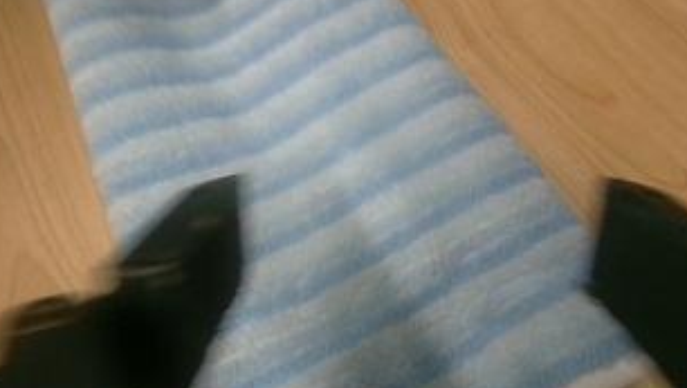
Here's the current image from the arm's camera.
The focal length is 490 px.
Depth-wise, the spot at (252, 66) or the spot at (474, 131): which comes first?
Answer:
spot at (474, 131)
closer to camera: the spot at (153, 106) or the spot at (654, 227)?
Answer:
spot at (654, 227)
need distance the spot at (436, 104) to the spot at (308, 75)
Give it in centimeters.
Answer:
5.3
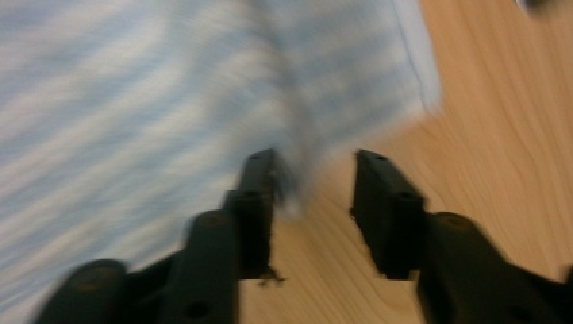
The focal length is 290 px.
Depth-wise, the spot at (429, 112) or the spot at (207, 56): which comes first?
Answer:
spot at (207, 56)
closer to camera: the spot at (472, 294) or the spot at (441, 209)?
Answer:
spot at (472, 294)
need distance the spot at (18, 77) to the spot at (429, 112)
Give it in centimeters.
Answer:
19.9
